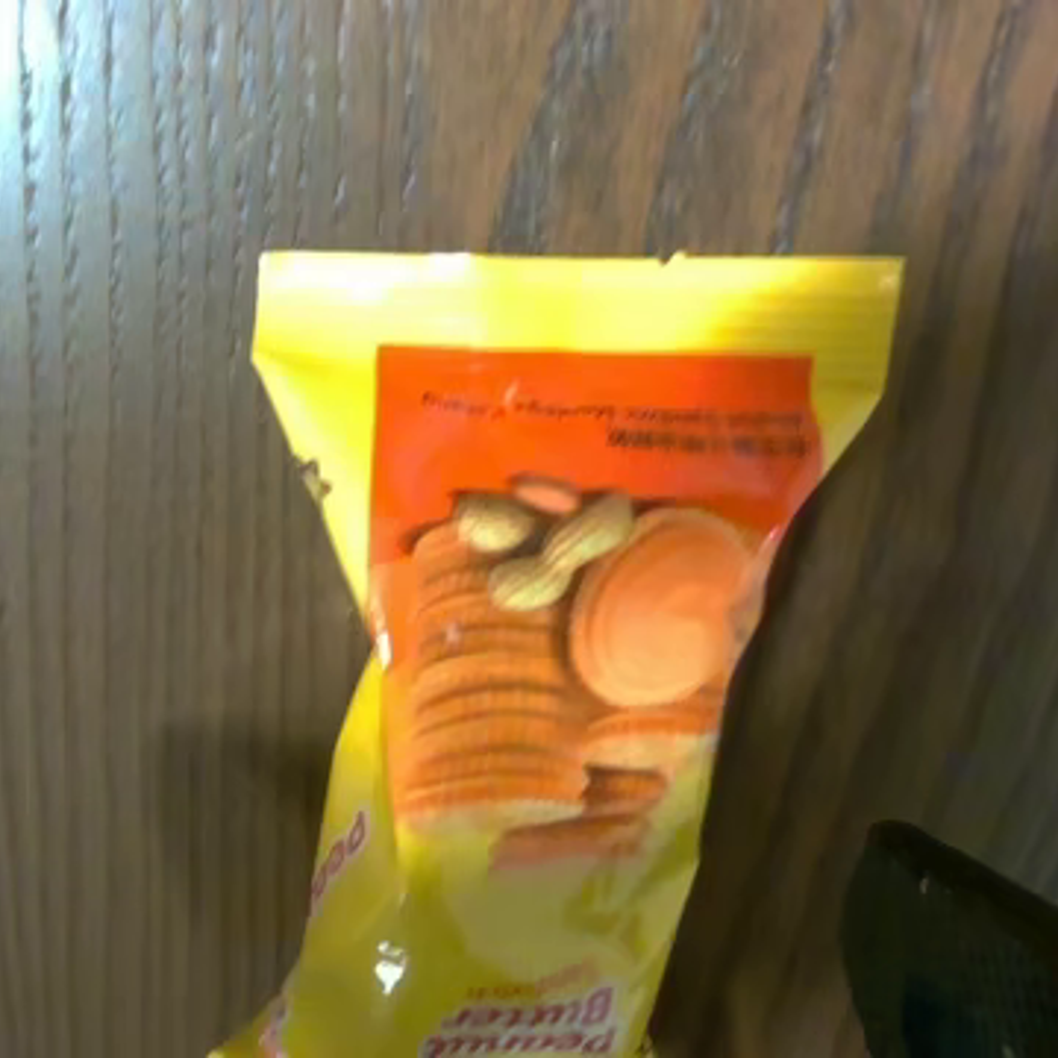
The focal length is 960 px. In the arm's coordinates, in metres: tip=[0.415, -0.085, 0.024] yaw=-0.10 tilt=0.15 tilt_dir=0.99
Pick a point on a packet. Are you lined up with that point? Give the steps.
Packet: at (574, 424)
Where the gripper would land: (388, 864)
Error right in the image ~ 0.019 m
Error up in the image ~ 0.042 m
Image right, in the arm's axes = (cos(yaw), sin(yaw)) = (cos(-0.10), sin(-0.10)) = (0.995, -0.100)
Image up, in the arm's axes = (-sin(yaw), cos(yaw)) = (0.100, 0.995)
Move = error right * image right + error up * image up = 0.019 * (0.995, -0.100) + 0.042 * (0.100, 0.995) = (0.023, 0.040) m
Target = tip + move = (0.415, -0.085) + (0.023, 0.040) = (0.438, -0.045) m
Distance to move = sqrt(0.023**2 + 0.040**2) = 0.046 m
Lined up (within 0.02 m)? 0.046 >= 0.02, so no
